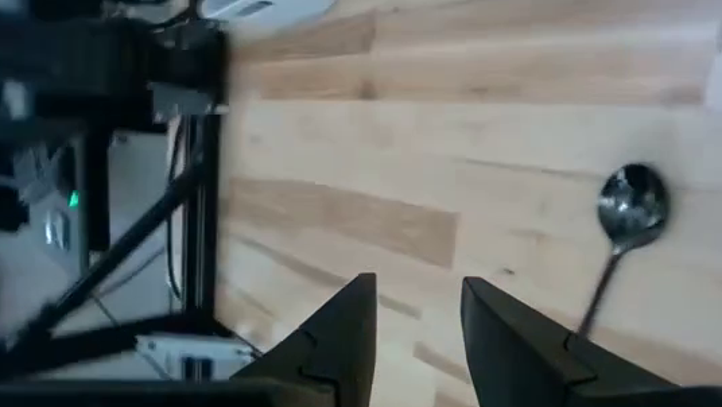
A straight line from the surface at column 635, row 206 to the surface at column 301, row 305 would be 14 inches long.
A straight line from the surface at column 291, row 220 to the surface at column 715, row 86 would be 16 inches long.
A straight line from the surface at column 197, row 247 to the surface at column 284, row 158 would be 9 inches long.
